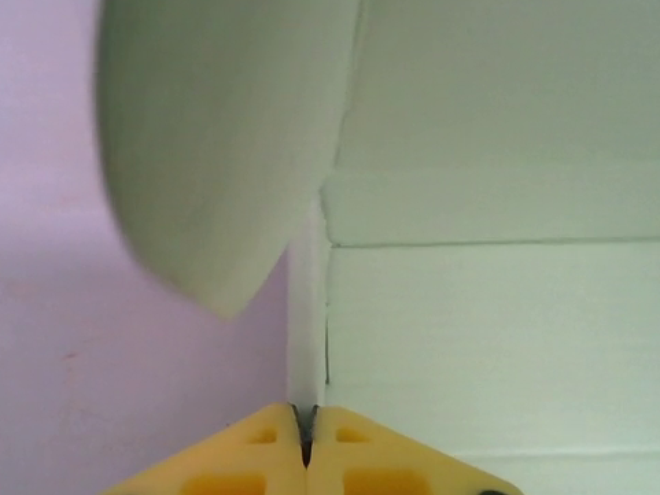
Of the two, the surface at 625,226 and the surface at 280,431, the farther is the surface at 625,226.
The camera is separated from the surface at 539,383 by 6 inches.
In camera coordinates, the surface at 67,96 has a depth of 6 inches.
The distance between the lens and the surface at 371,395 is 5 inches.
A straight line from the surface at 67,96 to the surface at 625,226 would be 6 inches long.
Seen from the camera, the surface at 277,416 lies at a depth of 3 inches.
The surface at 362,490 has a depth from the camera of 3 inches.
